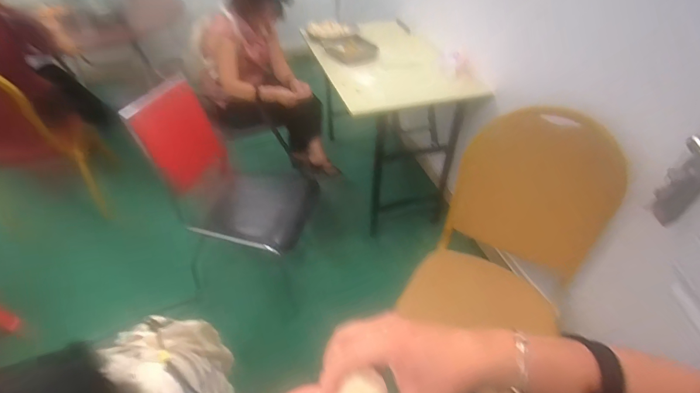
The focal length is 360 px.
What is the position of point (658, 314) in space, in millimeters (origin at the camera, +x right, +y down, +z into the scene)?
(655, 252, 765)

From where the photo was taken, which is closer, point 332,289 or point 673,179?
point 673,179

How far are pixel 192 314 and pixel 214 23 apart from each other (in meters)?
1.245

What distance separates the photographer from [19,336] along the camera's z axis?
1.391 m

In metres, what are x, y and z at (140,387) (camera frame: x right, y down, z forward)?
(-0.365, 0.334, 0.629)

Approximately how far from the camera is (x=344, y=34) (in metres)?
1.765

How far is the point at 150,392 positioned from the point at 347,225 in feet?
3.798

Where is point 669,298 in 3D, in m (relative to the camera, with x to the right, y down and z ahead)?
(0.647, 0.207, 0.730)

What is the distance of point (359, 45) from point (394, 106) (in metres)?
0.505

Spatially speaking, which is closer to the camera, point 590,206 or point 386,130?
point 590,206

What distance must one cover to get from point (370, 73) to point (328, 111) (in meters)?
0.728

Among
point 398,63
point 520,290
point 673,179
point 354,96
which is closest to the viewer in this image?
point 673,179

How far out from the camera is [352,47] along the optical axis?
5.451 feet

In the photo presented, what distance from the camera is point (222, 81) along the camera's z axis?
63.34 inches

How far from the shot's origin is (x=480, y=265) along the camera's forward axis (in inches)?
49.17

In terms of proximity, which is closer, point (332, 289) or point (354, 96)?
point (354, 96)

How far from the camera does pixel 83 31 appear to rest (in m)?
2.073

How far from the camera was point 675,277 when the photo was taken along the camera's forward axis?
71.3 cm

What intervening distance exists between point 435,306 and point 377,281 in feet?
1.371

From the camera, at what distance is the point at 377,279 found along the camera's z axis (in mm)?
1681

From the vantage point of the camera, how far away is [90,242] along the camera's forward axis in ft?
5.262

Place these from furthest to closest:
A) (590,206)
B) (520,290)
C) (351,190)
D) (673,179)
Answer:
(351,190), (520,290), (590,206), (673,179)

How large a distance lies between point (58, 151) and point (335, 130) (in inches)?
55.69
